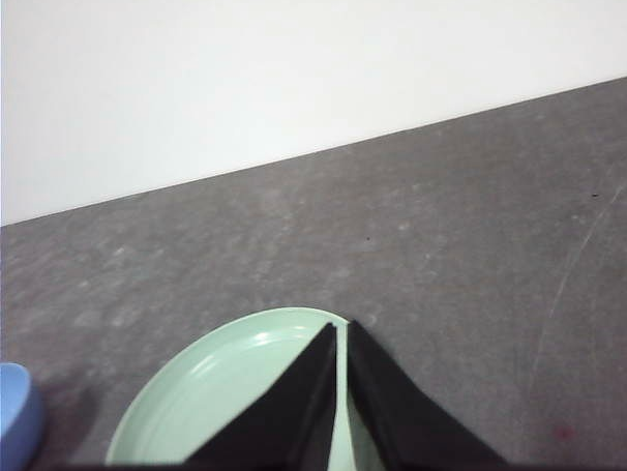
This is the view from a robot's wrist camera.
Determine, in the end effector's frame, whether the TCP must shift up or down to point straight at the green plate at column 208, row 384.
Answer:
down
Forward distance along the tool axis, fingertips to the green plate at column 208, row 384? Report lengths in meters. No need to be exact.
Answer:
0.21 meters
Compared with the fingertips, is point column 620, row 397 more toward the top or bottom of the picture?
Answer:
bottom
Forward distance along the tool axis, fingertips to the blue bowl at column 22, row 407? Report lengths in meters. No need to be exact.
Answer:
0.17 meters
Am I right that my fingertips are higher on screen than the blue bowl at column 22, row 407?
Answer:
yes
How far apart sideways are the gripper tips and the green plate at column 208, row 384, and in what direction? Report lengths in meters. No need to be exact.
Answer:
left: 0.11 meters
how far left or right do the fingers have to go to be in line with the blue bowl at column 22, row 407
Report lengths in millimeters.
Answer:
left: 238 millimeters
